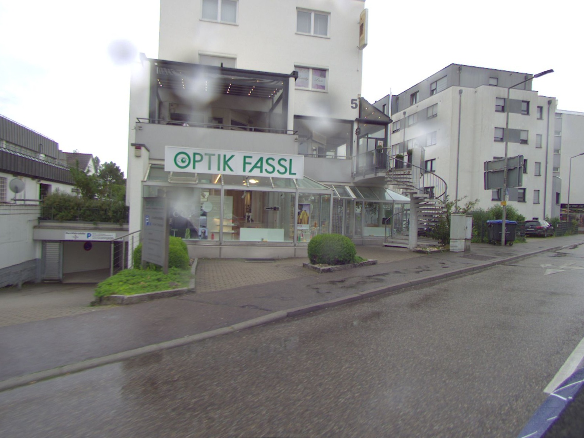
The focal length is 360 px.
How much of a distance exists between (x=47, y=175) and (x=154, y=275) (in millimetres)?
29340

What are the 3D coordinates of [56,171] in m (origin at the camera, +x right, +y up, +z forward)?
(-21.11, 4.08, 31.28)

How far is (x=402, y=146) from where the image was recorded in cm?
4520

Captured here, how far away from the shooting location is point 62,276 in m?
20.6

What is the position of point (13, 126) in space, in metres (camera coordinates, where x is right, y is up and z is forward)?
(-26.73, 8.55, 33.24)

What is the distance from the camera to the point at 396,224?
21.2m

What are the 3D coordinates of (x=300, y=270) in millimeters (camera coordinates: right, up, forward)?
(208, -1273, 9362)

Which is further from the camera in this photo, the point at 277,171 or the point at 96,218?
the point at 96,218

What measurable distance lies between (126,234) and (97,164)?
78.8 metres

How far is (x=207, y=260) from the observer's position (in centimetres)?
1134

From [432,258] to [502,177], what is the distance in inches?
427

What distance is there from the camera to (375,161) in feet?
57.9

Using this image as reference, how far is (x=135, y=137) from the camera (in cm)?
1263

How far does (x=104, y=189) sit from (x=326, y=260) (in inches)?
728

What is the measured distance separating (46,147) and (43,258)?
95.4ft

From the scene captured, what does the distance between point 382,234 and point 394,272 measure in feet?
34.5

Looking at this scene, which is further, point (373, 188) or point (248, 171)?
point (373, 188)

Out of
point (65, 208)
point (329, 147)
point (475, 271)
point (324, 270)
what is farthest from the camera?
point (329, 147)

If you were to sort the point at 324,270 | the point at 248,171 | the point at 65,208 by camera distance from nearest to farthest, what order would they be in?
1. the point at 324,270
2. the point at 248,171
3. the point at 65,208

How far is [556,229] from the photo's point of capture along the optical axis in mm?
33967

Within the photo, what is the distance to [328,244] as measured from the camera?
9.73 meters

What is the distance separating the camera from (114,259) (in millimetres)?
7588

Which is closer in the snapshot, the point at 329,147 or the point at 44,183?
the point at 329,147
